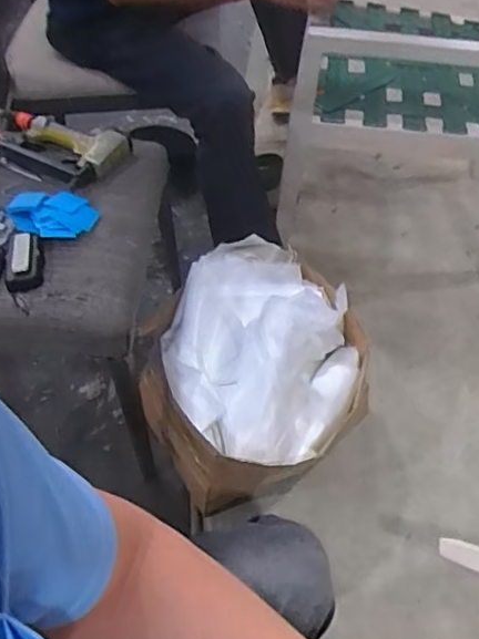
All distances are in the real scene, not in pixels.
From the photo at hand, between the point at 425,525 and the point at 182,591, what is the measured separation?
887mm

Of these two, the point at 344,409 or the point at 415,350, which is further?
the point at 415,350

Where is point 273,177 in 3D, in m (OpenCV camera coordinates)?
(0.097, -0.406, 1.776)

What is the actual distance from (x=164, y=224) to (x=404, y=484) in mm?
873

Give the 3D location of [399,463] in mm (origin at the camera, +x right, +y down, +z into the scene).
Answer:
(315, 282, 1253)

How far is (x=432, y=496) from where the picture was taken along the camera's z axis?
47.73 inches

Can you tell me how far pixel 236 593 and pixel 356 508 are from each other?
0.81 m

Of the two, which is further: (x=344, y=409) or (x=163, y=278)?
(x=163, y=278)

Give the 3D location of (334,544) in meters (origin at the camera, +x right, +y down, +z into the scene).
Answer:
(0.169, 0.402, 1.146)

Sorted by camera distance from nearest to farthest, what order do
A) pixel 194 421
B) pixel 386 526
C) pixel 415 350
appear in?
pixel 194 421 < pixel 386 526 < pixel 415 350

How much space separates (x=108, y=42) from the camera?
3.959 ft

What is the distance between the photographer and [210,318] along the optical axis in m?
1.13

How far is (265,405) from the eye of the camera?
1.06 meters

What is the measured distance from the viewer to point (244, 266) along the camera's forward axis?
1.20 metres

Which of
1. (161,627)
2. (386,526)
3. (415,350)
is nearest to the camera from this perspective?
(161,627)

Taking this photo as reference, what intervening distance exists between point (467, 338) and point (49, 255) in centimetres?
95.7

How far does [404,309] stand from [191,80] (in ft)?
2.34

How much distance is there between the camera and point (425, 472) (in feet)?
4.07

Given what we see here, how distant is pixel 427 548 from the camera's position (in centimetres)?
114.4

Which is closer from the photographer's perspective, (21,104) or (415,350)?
(21,104)

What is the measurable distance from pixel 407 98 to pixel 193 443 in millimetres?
814

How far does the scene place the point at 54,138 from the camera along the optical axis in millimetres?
1055

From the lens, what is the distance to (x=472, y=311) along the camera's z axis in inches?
58.19
